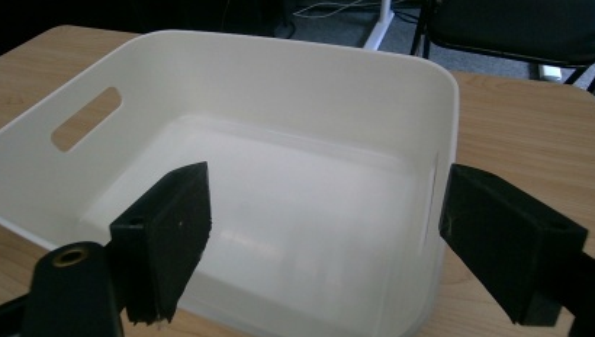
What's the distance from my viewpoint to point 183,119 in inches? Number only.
13.4

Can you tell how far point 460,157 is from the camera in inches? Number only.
11.1

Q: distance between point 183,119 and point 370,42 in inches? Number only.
55.8

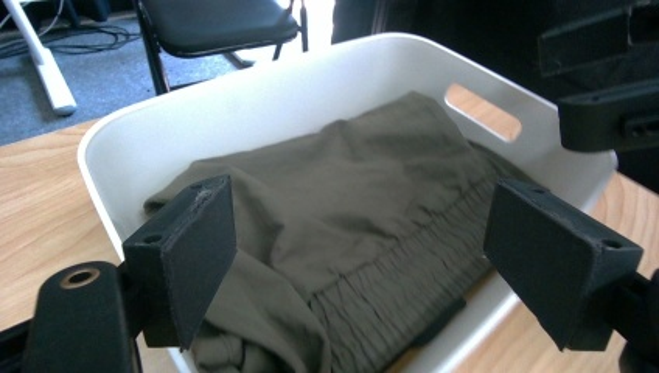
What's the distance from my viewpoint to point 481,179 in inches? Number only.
10.0

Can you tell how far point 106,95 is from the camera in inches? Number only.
52.5

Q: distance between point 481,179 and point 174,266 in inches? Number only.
9.4

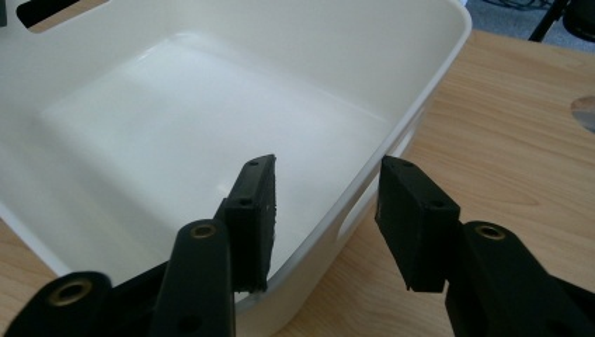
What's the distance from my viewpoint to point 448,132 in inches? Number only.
8.8

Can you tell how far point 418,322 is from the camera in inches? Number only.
6.0

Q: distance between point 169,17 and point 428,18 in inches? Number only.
9.7

